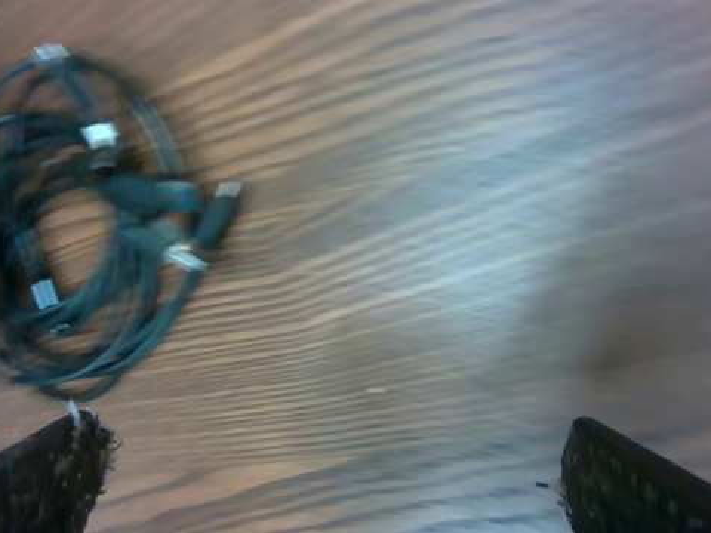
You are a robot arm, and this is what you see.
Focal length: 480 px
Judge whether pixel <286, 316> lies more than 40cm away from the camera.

No.

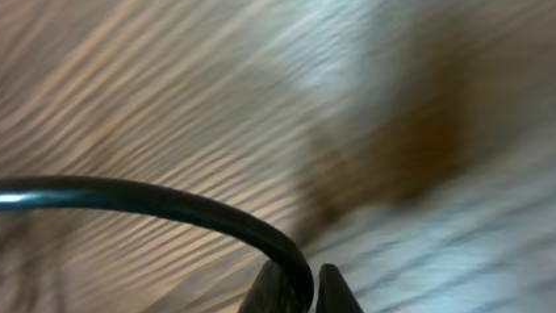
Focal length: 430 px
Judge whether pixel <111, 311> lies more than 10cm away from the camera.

Yes.

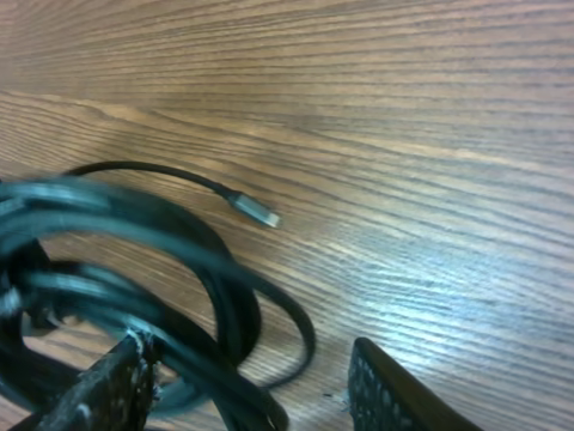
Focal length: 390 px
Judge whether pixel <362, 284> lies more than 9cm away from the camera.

Yes.

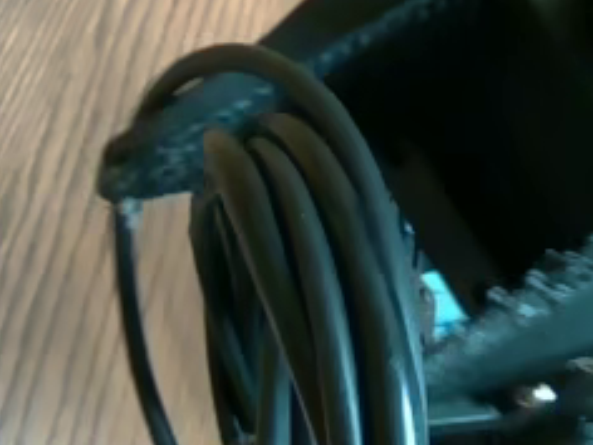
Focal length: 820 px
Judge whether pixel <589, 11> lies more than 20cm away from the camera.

No.

